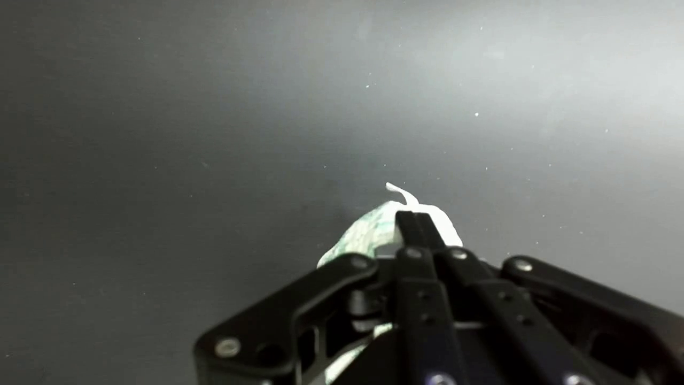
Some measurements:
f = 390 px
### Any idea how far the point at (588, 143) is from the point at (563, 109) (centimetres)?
It's about 4.7 centimetres.

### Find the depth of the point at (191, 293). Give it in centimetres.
The point at (191, 293) sits about 44.5 centimetres away.

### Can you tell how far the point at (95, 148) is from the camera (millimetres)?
Around 415 millimetres.

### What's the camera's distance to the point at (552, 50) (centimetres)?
It's roughly 41.0 centimetres from the lens.

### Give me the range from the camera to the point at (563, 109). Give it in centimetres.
Roughly 42.1 centimetres from the viewpoint.

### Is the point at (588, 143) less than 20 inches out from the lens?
Yes.

